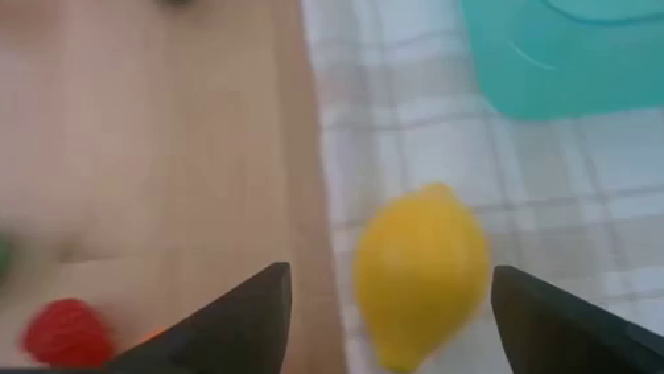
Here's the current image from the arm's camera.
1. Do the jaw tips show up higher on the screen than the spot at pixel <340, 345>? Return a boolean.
True.
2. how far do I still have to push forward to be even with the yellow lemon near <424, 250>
Around 1.7 cm forward.
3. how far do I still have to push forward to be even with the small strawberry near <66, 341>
Around 2.4 cm forward.
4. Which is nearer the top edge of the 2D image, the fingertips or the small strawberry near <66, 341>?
The fingertips are closer to the top edge than the small strawberry near <66, 341>.
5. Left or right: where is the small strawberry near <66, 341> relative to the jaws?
Left, as far as I can tell.
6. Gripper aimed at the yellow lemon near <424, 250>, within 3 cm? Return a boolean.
true
